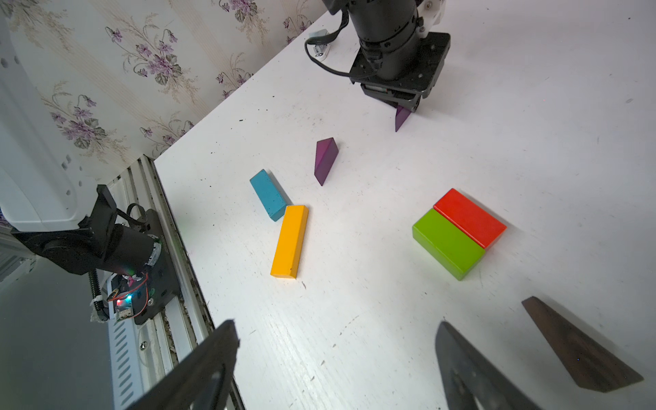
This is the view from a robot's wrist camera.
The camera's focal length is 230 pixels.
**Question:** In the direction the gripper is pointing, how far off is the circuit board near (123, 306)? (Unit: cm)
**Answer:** About 16.6 centimeters.

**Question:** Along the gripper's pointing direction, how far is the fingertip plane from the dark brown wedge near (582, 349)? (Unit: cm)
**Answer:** It's 3.9 centimeters.

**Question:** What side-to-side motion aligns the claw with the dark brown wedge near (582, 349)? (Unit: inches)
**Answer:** 6.9 inches right, approximately.

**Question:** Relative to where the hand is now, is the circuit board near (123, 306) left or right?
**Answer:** That's left.

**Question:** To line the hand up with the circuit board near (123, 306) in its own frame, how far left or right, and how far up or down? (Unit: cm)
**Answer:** Go 29.6 centimeters left and 18.1 centimeters down.

